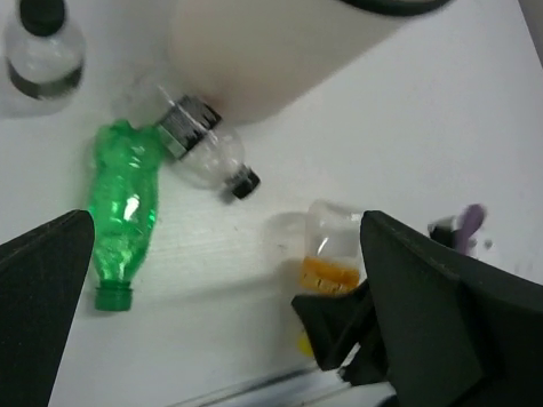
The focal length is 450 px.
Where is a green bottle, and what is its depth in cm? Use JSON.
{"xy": [124, 196], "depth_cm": 37.5}
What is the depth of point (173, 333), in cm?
40.4
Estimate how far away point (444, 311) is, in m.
0.088
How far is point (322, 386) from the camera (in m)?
0.446
